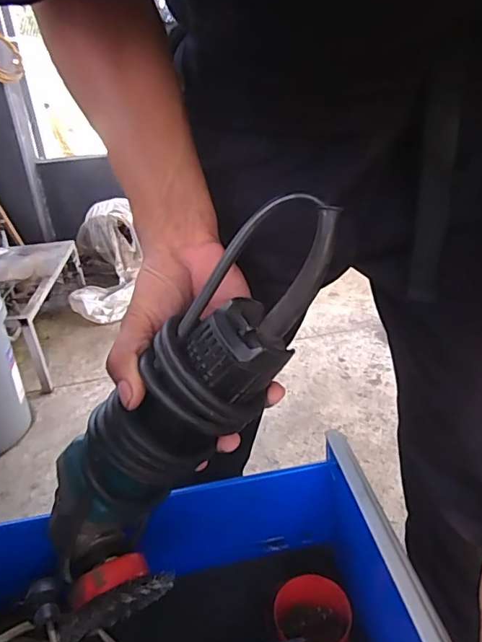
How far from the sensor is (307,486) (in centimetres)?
51.3

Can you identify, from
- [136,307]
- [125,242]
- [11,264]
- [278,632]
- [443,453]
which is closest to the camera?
[136,307]

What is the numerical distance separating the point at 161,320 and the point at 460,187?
25.7 centimetres

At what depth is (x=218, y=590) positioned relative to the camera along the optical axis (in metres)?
0.492

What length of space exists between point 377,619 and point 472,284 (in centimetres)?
28.8

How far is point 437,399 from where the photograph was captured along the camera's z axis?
0.470 meters

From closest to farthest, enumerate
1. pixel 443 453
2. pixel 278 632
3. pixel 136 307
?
pixel 136 307 < pixel 278 632 < pixel 443 453

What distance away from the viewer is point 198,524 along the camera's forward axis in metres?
0.535

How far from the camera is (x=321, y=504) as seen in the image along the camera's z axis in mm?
512

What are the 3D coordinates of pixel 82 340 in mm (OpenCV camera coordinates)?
(-553, 68, 1724)

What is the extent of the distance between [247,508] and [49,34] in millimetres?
477

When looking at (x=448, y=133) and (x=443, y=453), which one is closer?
(x=448, y=133)

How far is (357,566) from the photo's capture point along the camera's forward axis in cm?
44.9

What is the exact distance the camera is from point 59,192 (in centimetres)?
230.1

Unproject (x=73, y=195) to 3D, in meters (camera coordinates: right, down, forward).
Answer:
(-0.790, -0.591, 2.310)

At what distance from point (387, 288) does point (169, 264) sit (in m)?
0.229

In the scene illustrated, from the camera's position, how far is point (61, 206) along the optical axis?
7.538 ft

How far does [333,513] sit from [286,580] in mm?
84

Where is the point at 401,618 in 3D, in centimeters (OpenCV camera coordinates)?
(12.8, 23.7, 39.4)

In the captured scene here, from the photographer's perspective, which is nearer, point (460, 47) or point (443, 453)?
point (460, 47)

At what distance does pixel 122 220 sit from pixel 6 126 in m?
0.631

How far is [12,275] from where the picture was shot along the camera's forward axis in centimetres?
161.8
